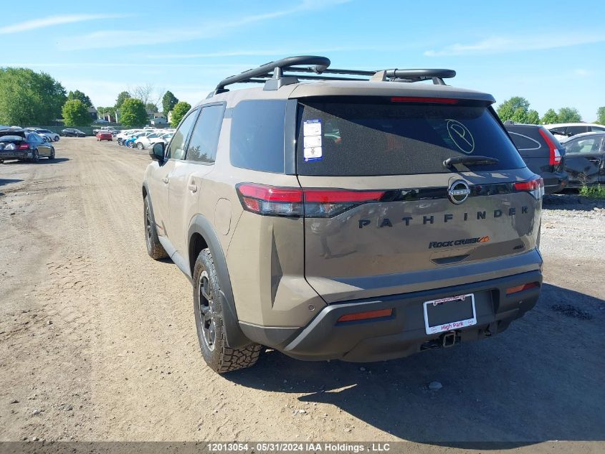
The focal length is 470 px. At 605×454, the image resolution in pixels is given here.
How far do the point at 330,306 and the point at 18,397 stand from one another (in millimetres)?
2273

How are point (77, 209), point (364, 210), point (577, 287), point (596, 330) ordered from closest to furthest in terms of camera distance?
1. point (364, 210)
2. point (596, 330)
3. point (577, 287)
4. point (77, 209)

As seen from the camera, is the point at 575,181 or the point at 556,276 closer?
the point at 556,276

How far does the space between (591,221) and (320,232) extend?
25.9 ft

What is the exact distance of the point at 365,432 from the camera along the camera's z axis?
280cm

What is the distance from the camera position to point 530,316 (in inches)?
175

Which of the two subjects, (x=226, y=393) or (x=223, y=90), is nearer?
(x=226, y=393)

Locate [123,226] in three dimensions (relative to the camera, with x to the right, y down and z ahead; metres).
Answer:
(-3.22, -0.01, 8.39)

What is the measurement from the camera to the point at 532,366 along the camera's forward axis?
11.6ft

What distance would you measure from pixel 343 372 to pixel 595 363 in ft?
6.34

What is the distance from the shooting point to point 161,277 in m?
5.58

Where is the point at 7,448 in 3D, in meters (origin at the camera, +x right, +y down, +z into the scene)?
(-1.68, 1.26, 2.65)

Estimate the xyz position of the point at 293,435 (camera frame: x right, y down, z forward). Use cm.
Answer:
(-5, 124, 277)

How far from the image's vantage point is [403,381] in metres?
3.35

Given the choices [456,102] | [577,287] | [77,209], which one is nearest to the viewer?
[456,102]

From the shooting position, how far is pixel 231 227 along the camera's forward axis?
2867 millimetres

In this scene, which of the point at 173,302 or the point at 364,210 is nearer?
the point at 364,210

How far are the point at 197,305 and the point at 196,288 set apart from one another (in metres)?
0.14

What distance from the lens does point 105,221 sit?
8.79 m

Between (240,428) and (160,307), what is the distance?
2161mm

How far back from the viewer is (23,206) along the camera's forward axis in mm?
10737

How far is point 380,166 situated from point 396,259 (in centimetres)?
53

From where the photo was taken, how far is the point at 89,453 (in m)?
2.61
